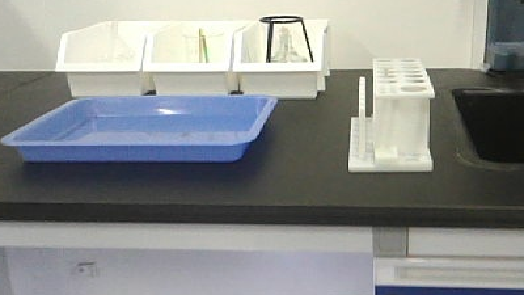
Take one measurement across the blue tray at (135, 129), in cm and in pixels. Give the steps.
Physical size ≈ 33.2 cm
Opposite edges: (18, 129), (261, 129)
Apparent size = 261 − 18 = 243 px
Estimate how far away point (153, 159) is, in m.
0.823
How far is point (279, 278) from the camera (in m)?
1.150
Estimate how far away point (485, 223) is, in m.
0.676
